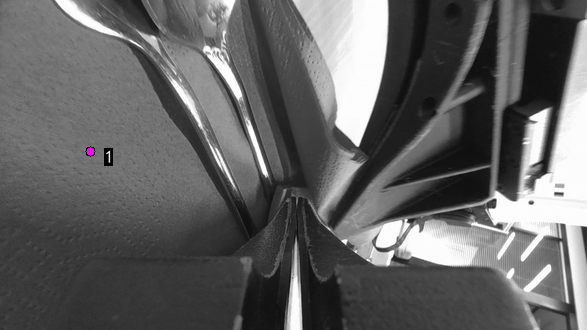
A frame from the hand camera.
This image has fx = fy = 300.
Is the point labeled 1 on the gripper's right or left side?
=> left
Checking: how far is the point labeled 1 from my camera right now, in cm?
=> 6.9 centimeters
